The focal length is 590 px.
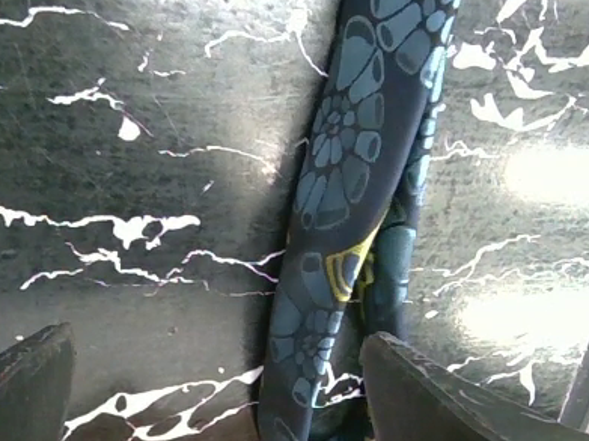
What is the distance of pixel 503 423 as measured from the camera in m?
0.090

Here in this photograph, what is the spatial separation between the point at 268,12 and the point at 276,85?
0.020 meters

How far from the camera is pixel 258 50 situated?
174 millimetres

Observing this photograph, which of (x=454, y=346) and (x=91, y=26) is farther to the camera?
(x=454, y=346)

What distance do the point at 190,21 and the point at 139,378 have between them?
0.118 metres

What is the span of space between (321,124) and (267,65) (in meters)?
0.024

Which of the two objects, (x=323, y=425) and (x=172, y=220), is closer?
(x=172, y=220)

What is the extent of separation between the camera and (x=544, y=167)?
0.223 meters

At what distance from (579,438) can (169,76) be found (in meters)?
0.134

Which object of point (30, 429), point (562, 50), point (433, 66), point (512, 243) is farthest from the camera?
point (512, 243)

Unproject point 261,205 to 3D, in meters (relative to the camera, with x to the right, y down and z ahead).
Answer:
(-0.011, -0.005, 0.191)

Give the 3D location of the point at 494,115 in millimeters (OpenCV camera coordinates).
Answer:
(66, -35, 208)

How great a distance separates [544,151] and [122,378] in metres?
0.169

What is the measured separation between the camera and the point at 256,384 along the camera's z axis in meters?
0.216

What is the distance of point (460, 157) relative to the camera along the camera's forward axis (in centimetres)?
20.9

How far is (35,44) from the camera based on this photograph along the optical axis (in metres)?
0.154

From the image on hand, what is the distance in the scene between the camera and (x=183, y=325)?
19.7 cm

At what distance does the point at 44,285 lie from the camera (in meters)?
0.176

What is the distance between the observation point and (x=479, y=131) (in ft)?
0.683

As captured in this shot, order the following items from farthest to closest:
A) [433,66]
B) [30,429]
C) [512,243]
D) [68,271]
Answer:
1. [512,243]
2. [68,271]
3. [433,66]
4. [30,429]

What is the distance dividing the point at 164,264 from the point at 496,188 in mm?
120

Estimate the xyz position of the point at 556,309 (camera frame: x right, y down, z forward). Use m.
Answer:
(0.107, 0.037, 0.251)
